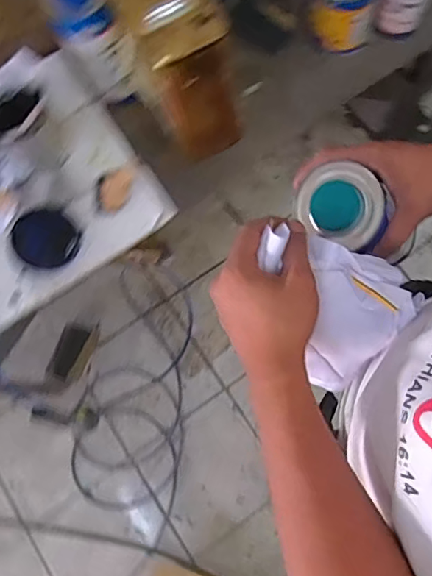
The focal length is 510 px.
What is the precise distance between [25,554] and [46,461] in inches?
8.83

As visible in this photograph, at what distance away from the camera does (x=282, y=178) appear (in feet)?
4.926

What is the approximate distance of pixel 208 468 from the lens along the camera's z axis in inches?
53.34

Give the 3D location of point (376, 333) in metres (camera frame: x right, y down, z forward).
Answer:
(0.144, 0.039, 0.438)

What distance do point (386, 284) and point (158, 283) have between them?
1.106m

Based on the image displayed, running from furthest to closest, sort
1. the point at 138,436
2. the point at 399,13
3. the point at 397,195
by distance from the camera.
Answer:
the point at 138,436, the point at 399,13, the point at 397,195

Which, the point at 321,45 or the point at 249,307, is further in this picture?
the point at 321,45

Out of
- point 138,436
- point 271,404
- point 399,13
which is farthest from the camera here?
point 138,436

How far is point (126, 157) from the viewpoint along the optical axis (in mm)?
822

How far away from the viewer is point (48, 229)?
79.4 cm

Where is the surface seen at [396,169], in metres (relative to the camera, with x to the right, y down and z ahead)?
(0.165, -0.108, 0.438)

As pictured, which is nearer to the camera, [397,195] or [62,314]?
[397,195]

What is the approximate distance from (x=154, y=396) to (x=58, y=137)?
78.8 cm

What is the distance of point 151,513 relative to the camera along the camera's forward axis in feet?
4.449

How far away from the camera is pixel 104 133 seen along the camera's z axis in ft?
2.723

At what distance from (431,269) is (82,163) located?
1.049 metres

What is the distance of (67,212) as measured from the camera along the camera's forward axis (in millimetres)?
796

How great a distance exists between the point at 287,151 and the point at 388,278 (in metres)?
1.106

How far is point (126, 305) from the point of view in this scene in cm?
145.6

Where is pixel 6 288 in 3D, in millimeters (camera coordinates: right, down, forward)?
(-294, -3, 783)

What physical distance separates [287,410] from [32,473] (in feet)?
3.908

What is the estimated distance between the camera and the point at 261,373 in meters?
0.389

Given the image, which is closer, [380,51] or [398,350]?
[398,350]
